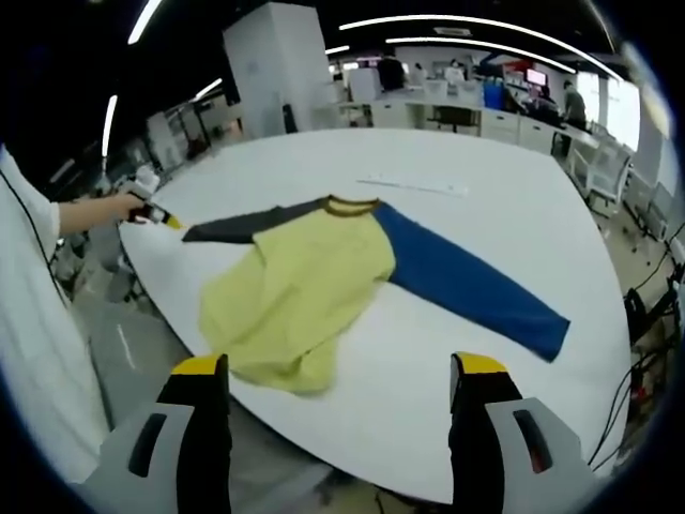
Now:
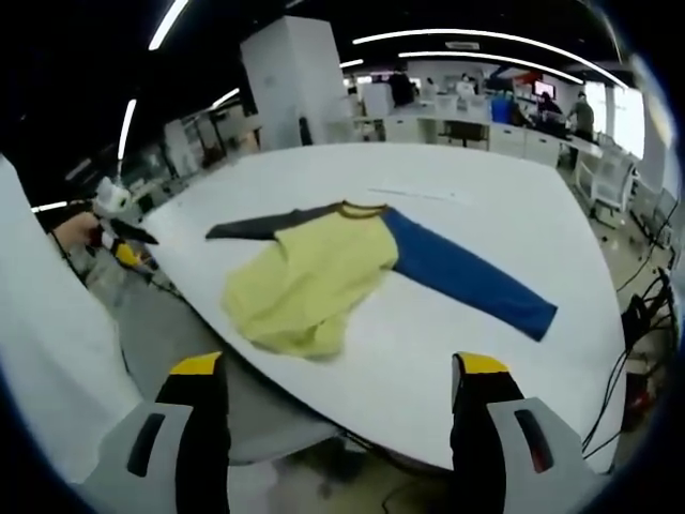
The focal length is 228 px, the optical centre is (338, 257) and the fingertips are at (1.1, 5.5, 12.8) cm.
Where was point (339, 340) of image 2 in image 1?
[329, 374]
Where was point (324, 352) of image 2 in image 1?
[312, 389]
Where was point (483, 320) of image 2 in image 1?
[491, 340]
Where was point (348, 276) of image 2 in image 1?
[337, 289]
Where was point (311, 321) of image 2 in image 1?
[297, 351]
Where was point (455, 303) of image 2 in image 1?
[459, 320]
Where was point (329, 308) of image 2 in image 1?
[316, 334]
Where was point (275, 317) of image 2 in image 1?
[257, 341]
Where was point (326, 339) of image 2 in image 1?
[314, 374]
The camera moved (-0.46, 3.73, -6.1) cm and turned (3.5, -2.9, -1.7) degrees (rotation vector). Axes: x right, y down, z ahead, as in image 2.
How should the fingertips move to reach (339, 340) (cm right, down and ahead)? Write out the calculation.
Same point in image 1: (329, 374)
Lens distortion: too large to triangulate
Depth by eye ≈ 31.1 cm
Right of the camera ≈ 0.2 cm
Down from the camera ≈ 11.9 cm
Offset = (right, down, depth) − fingertips = (0.2, 11.9, 31.1) − (1.1, 5.5, 12.8) = (-0.9, 6.4, 18.3) cm
Would closing now pinch that exact spot? no
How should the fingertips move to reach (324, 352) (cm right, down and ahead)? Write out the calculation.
Same point in image 1: (312, 389)
Lens distortion: too large to triangulate
Depth by eye ≈ 29.6 cm
Right of the camera ≈ -1.9 cm
Down from the camera ≈ 13.2 cm
Offset = (right, down, depth) − fingertips = (-1.9, 13.2, 29.6) − (1.1, 5.5, 12.8) = (-3.0, 7.7, 16.8) cm
Would closing now pinch that exact spot? no
